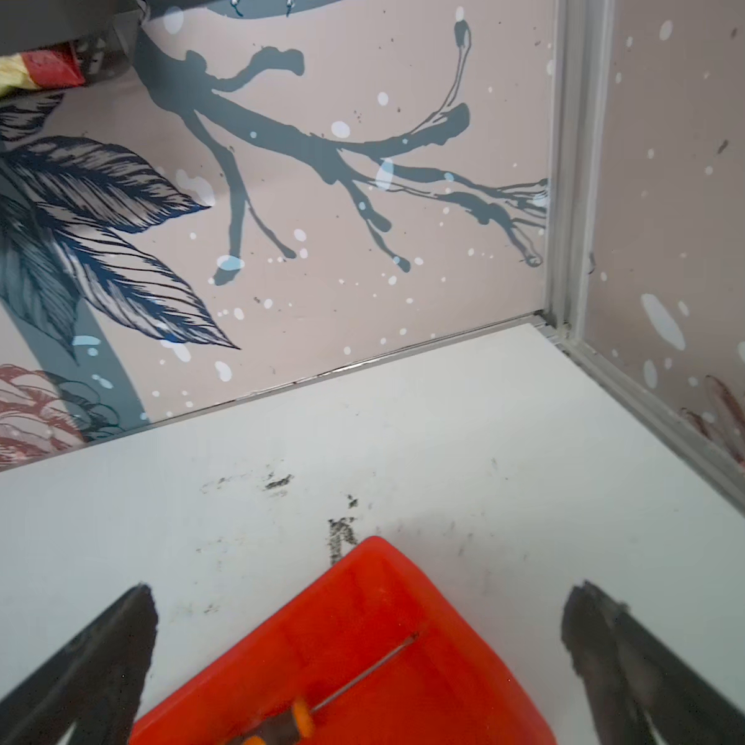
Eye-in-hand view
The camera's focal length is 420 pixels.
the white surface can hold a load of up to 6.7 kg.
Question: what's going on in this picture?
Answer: a tray holding a screwdriver-like tool sits on a scuffed white surface in a corner, with patterned panels of branches and leaves behind it and dark gripper fingers at the bottom edges.

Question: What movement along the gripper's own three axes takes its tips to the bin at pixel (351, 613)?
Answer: Left: 6 mm, down: 164 mm and forward: 110 mm

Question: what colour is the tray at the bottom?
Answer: red

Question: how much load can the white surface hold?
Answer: 6.7 kg

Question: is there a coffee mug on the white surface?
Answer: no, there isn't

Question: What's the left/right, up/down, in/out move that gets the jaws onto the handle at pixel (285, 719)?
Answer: Left: 41 mm, down: 179 mm and forward: 63 mm

